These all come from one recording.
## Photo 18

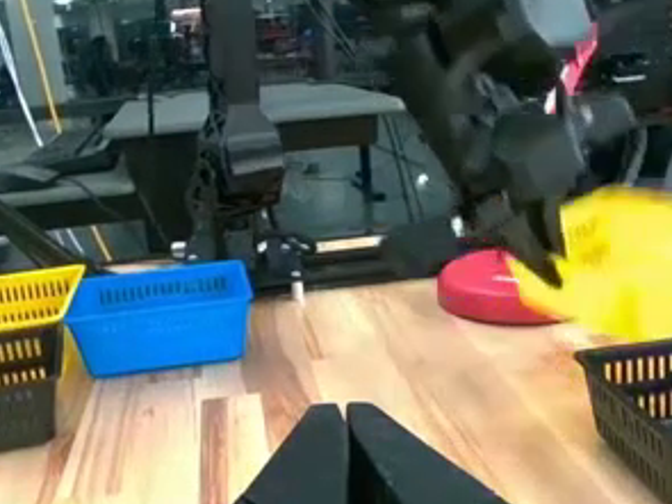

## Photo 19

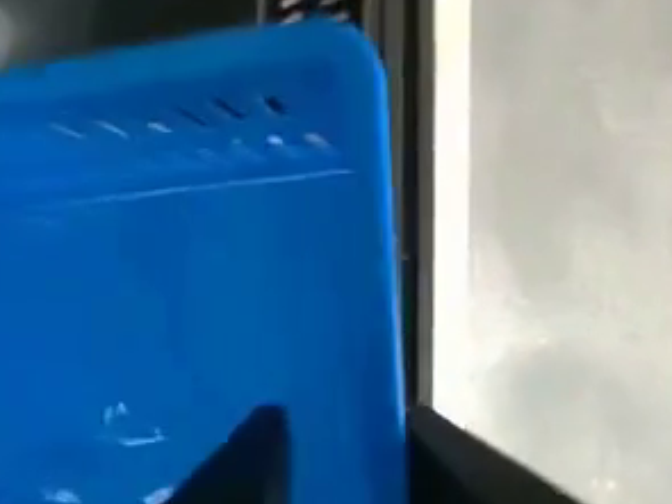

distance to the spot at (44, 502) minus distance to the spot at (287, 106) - 4.3 cm
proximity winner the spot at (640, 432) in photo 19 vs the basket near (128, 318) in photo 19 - the basket near (128, 318) in photo 19
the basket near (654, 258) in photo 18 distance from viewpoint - 54.1 cm
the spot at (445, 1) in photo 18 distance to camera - 50.1 cm
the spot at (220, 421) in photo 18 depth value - 50.8 cm
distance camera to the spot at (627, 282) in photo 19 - 149.2 cm
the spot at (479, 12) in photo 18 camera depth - 48.7 cm
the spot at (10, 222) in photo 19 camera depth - 13.9 cm
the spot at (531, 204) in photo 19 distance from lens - 140.4 cm
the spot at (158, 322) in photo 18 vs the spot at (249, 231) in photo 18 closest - the spot at (158, 322) in photo 18
